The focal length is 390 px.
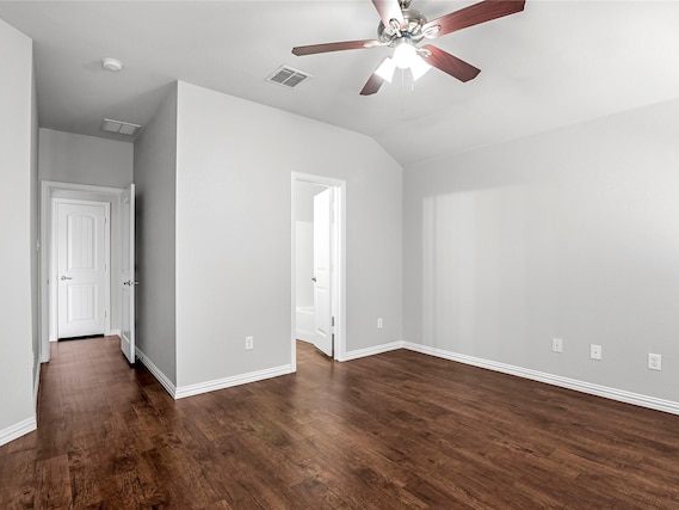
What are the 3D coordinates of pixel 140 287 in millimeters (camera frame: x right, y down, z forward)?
(-2401, 388, 4624)

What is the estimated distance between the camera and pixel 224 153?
3599 millimetres

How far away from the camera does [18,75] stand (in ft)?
8.59

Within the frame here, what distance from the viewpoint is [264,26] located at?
2556 mm

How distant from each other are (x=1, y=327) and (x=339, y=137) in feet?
11.5

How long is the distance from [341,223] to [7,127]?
302 cm

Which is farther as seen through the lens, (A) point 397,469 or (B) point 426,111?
(B) point 426,111

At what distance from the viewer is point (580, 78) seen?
3.08 meters

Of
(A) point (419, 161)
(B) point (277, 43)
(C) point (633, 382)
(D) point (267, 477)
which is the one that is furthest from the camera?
(A) point (419, 161)

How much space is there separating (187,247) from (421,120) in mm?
2686

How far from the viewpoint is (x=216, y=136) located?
355cm

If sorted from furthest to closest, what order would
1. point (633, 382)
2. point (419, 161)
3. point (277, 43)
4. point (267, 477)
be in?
point (419, 161), point (633, 382), point (277, 43), point (267, 477)

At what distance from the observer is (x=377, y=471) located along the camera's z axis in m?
2.20

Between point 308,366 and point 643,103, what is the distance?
12.7 ft

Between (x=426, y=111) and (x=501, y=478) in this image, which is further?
(x=426, y=111)

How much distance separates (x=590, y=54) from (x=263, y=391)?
3.69 metres

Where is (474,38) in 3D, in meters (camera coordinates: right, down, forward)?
(0.93, -1.50, 2.74)

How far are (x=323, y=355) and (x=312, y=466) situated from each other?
2496 mm

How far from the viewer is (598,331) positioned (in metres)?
3.48

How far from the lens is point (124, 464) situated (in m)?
2.26

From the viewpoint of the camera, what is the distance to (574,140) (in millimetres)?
3630

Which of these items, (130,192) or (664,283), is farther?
(130,192)

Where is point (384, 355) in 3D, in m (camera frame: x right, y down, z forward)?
(0.55, 1.22, 4.77)
